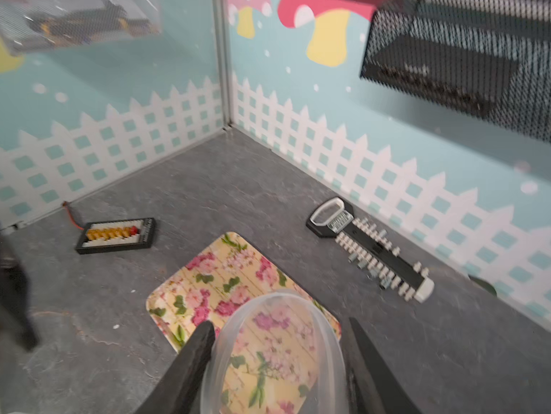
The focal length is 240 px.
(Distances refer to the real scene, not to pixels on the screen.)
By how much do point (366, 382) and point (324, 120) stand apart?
63.2 centimetres

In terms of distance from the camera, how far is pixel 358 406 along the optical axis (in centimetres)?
8.1

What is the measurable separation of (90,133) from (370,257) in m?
0.742

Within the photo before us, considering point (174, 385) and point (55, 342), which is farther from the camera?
point (55, 342)

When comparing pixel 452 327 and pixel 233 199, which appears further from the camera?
pixel 233 199

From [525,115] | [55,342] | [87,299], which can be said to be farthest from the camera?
[87,299]

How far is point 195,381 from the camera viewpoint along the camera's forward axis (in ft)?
0.251

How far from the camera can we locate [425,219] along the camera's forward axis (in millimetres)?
572

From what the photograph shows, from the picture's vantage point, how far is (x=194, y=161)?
2.350ft

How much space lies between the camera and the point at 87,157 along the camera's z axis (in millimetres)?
640

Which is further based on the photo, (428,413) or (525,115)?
(428,413)

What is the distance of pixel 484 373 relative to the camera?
405mm

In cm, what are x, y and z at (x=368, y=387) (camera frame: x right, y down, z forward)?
(2.7, 4.8, 6.9)

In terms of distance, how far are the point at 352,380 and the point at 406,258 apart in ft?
1.743

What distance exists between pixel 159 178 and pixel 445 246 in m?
0.741

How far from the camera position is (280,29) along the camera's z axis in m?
0.603

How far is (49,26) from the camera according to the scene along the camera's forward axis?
37.6 centimetres

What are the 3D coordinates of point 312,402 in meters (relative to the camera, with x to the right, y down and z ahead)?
(0.012, 0.060, 0.080)

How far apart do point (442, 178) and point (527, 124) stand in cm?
25.3

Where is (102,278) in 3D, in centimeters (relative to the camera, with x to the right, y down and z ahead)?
(-33.6, 12.9, 46.7)

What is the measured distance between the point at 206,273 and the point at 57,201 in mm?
490

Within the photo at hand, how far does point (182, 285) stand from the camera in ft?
1.525

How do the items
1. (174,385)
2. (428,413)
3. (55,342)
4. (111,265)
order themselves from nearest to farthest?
(174,385) → (428,413) → (55,342) → (111,265)
